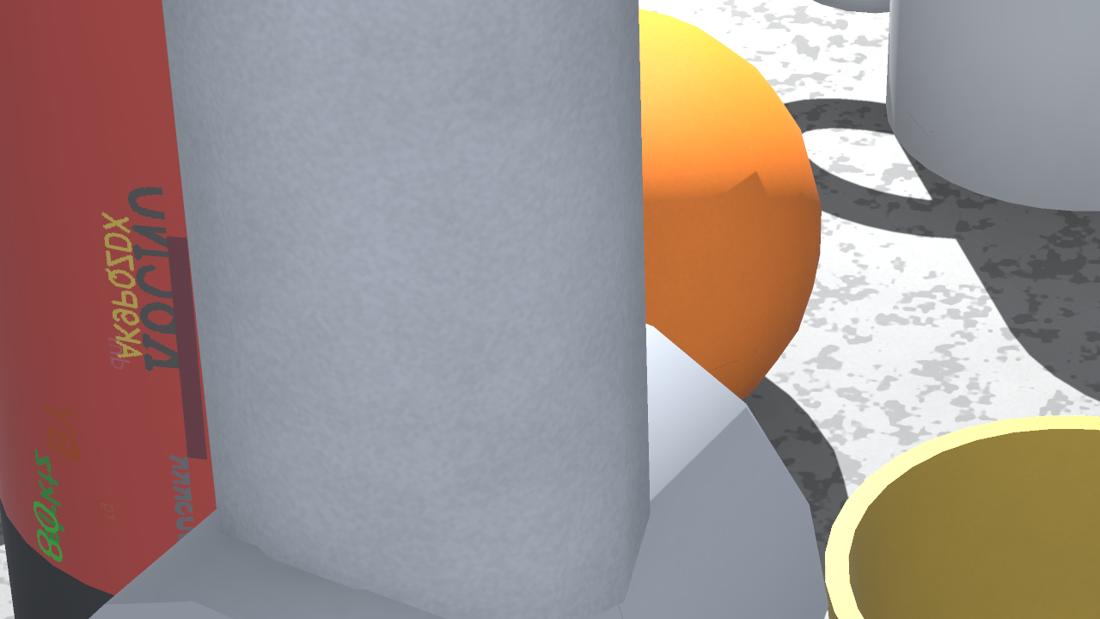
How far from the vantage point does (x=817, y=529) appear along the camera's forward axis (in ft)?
2.052

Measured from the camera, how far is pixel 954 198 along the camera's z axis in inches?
28.05

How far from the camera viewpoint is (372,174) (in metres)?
0.330

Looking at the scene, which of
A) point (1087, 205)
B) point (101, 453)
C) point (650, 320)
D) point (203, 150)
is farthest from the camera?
point (1087, 205)

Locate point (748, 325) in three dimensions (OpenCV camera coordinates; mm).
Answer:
(34, 3, 611)

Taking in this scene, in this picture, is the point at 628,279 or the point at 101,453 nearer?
the point at 628,279

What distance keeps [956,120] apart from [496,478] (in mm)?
372

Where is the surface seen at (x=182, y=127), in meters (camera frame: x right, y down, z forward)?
(-0.035, -0.017, 0.342)

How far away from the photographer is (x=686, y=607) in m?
0.378

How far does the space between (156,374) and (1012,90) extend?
23.5 cm

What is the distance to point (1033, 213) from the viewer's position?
0.707m

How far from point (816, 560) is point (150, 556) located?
0.171 m

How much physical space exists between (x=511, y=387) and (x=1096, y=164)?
0.374 meters

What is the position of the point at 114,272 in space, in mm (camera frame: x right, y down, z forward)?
(-63, -5, 513)

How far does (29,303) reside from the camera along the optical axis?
0.527 meters

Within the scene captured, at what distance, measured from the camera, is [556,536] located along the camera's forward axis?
0.358 metres

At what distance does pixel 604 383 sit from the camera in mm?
355

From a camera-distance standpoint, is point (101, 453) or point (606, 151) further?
point (101, 453)

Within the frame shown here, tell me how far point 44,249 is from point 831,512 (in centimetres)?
17.2

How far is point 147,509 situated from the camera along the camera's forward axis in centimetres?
53.7

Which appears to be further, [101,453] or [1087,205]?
[1087,205]

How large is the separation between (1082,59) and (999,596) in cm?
22.6

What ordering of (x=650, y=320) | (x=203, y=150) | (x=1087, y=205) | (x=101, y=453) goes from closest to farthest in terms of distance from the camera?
(x=203, y=150) → (x=101, y=453) → (x=650, y=320) → (x=1087, y=205)
